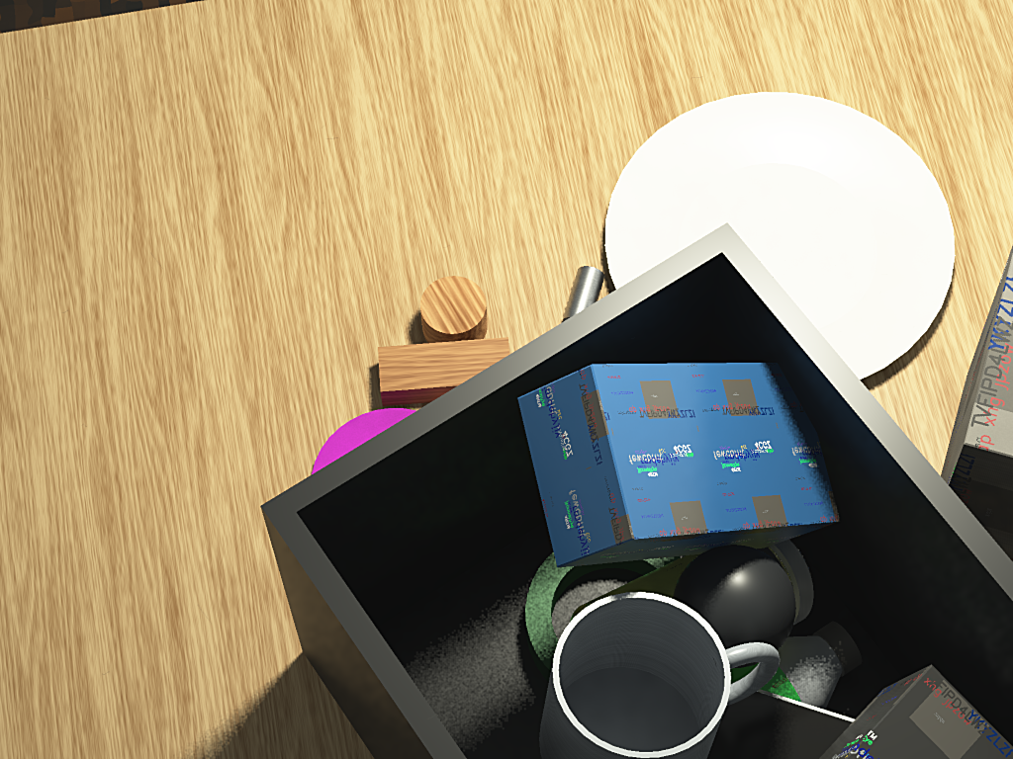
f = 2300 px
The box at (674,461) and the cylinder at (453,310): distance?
0.31 m.
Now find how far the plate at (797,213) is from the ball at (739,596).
0.38 m.
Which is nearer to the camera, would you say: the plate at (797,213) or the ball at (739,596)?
The ball.
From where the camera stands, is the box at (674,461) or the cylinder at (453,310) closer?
The box.
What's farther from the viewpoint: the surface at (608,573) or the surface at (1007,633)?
The surface at (608,573).
